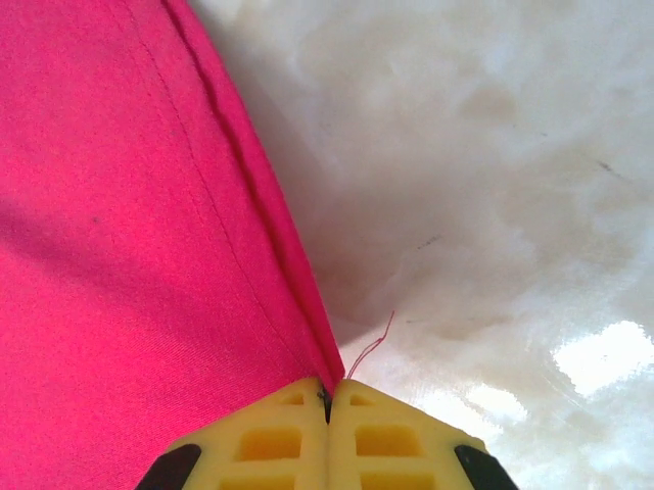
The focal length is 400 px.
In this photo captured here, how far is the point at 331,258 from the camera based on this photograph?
0.418 feet

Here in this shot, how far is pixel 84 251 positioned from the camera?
142mm

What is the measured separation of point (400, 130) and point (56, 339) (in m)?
0.146

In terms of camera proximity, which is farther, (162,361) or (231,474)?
(162,361)

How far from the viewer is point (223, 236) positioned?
12.9cm

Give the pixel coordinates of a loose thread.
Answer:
(370,348)

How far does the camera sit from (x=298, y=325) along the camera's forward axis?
0.123 metres

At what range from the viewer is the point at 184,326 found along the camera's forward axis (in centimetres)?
13.7

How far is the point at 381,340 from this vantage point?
0.126 m

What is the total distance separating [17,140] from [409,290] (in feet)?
0.475

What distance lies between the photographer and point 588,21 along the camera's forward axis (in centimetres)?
10.1

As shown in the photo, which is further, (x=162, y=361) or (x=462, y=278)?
(x=162, y=361)

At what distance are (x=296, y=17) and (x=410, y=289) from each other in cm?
8.9

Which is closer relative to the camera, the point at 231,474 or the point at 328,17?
the point at 231,474

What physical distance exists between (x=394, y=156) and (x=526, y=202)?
3.9 cm

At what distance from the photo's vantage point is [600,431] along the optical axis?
11.2 centimetres

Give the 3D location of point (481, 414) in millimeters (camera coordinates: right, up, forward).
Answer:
(47, -50, 121)

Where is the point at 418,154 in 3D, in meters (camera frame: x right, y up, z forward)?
(0.026, 0.028, 0.117)
